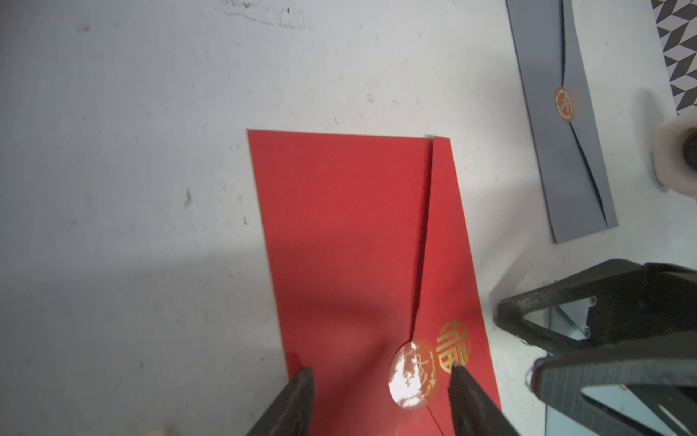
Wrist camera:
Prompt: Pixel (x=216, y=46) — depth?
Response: 10.2 centimeters

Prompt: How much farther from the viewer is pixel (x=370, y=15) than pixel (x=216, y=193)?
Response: 4.4 centimeters

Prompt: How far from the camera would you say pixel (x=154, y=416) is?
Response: 8.0 centimeters

